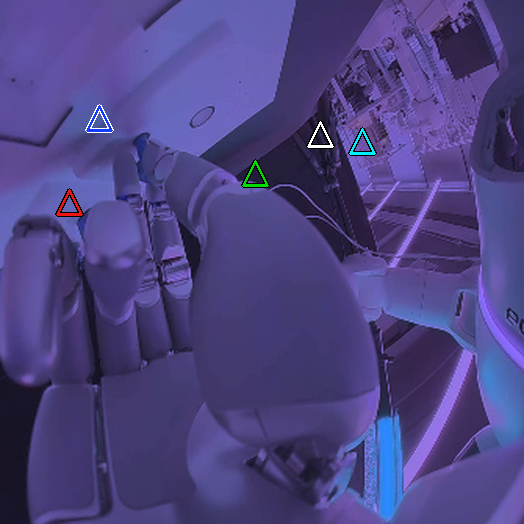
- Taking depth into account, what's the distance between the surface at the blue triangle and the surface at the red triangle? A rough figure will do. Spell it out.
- Seventy-four millimetres.
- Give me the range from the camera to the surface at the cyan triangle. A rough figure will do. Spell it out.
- Three thousand two hundred sixty-nine millimetres.
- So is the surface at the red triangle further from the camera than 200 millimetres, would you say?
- No.
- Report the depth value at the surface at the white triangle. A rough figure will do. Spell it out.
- Six hundred seventy-two millimetres.
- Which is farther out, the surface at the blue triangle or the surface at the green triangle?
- The surface at the green triangle.
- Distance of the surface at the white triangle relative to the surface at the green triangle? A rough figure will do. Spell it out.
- Two hundred sixty millimetres.
